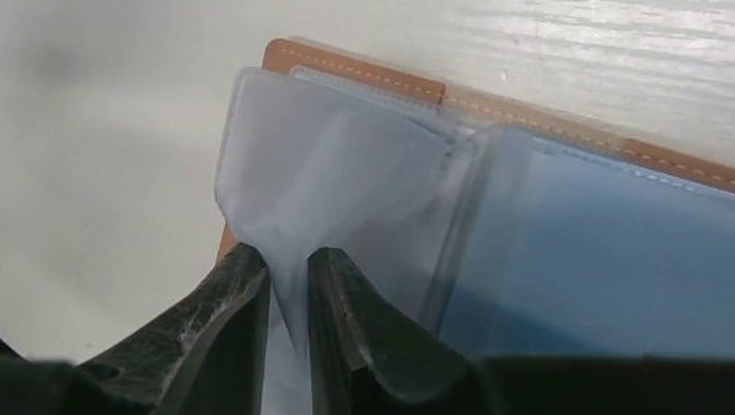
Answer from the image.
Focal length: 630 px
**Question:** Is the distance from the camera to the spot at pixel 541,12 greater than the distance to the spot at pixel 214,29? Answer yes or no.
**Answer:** No

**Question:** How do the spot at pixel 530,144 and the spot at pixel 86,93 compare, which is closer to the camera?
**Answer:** The spot at pixel 530,144

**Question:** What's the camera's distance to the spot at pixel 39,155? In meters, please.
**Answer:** 0.271 m

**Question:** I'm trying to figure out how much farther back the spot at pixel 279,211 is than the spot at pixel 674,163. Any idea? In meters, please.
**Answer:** 0.022 m

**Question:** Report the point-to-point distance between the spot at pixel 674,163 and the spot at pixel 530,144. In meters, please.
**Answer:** 0.027 m

